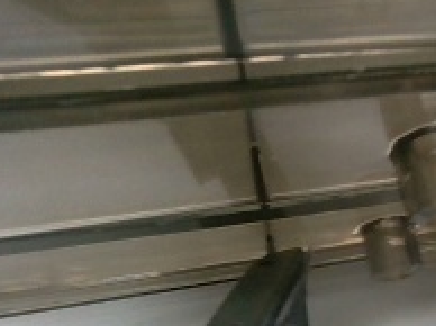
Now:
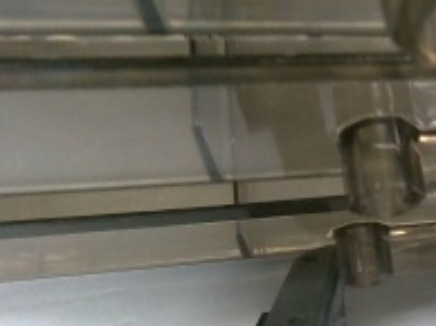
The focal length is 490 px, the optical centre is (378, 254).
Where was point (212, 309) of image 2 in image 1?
out of view
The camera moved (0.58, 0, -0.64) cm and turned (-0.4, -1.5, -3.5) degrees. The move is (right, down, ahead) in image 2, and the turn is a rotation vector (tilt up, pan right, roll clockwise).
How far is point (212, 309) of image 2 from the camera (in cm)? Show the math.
In image 1: out of view, so can't triangulate
Depth by eye: about 10.9 cm
